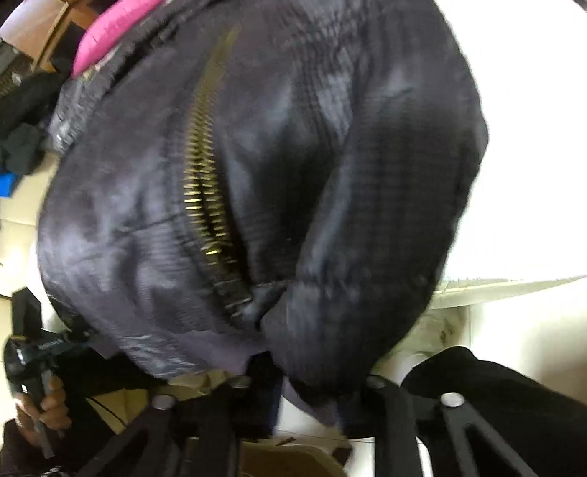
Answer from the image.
[request] What's the distance to the spot at pixel column 127, row 335 from the camera position in cm?
[reply] It's 15.9 cm away.
[request] Depth estimate for the spot at pixel column 396, row 133, please. (in cm)
[reply] 6.2 cm, roughly.
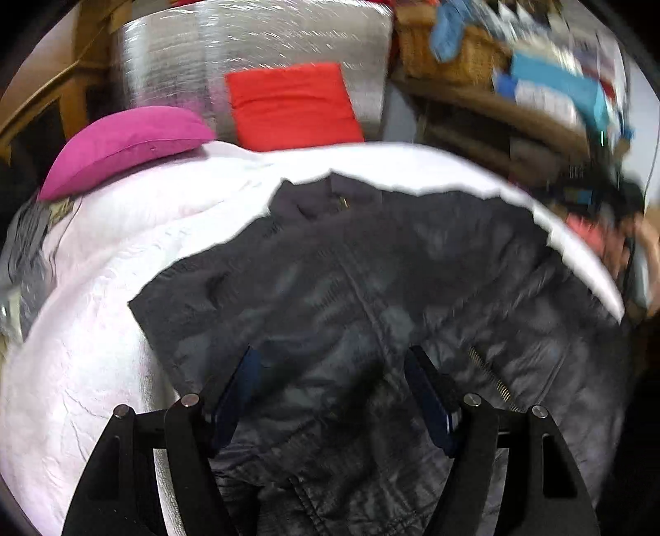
[request] What's the distance to the spot at pixel column 228, row 424 from the camera position in cm?
[reply] It's 7.2 cm away.
[request] Depth estimate for the spot at pixel column 143, row 409, please. (in cm)
[reply] 15.0 cm, roughly.
